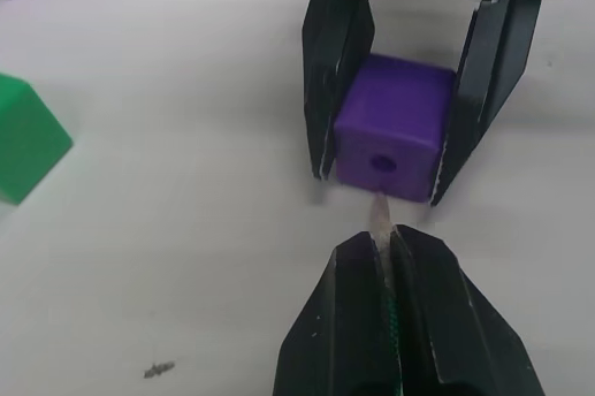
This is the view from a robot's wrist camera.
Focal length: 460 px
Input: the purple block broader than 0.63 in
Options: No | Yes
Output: Yes
